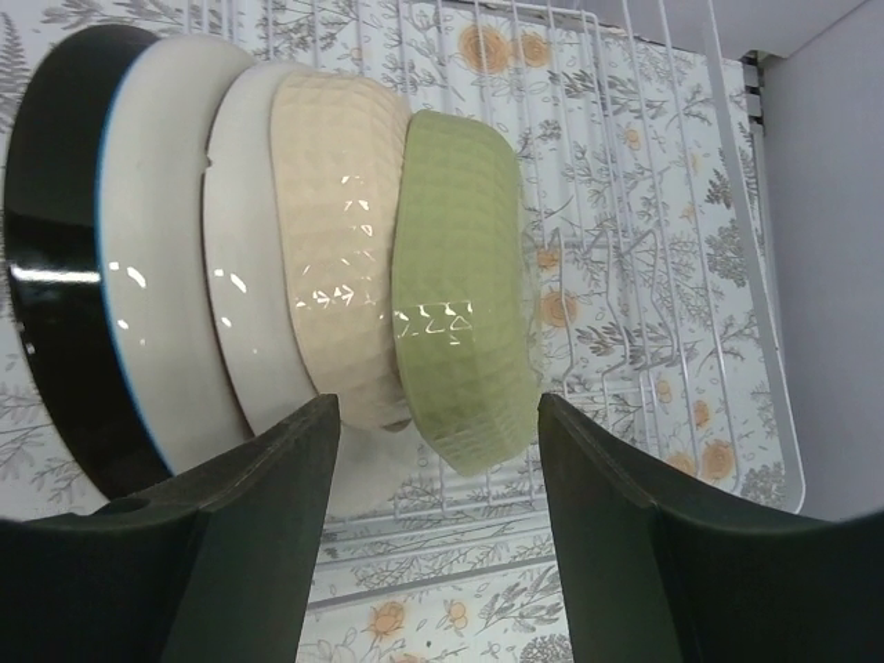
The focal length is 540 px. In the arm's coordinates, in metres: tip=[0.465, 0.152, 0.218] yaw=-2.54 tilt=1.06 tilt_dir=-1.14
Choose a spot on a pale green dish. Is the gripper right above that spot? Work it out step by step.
Pale green dish: at (462, 307)
Going straight down, the gripper lands at: (413, 410)
Gap right in the picture ≈ 0.013 m
Gap up in the picture ≈ 0.033 m
Picture right, in the arm's axes = (cos(yaw), sin(yaw)) = (cos(-2.54), sin(-2.54)) = (-0.824, -0.566)
Picture up, in the arm's axes = (-sin(yaw), cos(yaw)) = (0.566, -0.824)
Move = gap right × picture right + gap up × picture up = 0.013 × (-0.824, -0.566) + 0.033 × (0.566, -0.824) = (0.008, -0.035) m
Target = tip + move = (0.465, 0.152) + (0.008, -0.035) = (0.473, 0.117) m
Distance to move = √(0.008² + (-0.035)²) = 0.036 m
Lined up (within 0.02 m)? 0.036 ≥ 0.02, so no
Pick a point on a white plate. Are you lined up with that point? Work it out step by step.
White plate: at (170, 95)
Going straight down, the gripper lands at: (413, 410)
Gap right in the picture ≈ -0.078 m
Gap up in the picture ≈ 0.093 m
Picture right, in the arm's axes = (cos(yaw), sin(yaw)) = (cos(-2.54), sin(-2.54)) = (-0.824, -0.566)
Picture up, in the arm's axes = (-sin(yaw), cos(yaw)) = (0.566, -0.824)
Move = gap right × picture right + gap up × picture up = -0.078 × (-0.824, -0.566) + 0.093 × (0.566, -0.824) = (0.117, -0.032) m
Target = tip + move = (0.465, 0.152) + (0.117, -0.032) = (0.582, 0.120) m
Distance to move = √(0.117² + (-0.032)²) = 0.121 m
Lined up (within 0.02 m)? 0.121 ≥ 0.02, so no
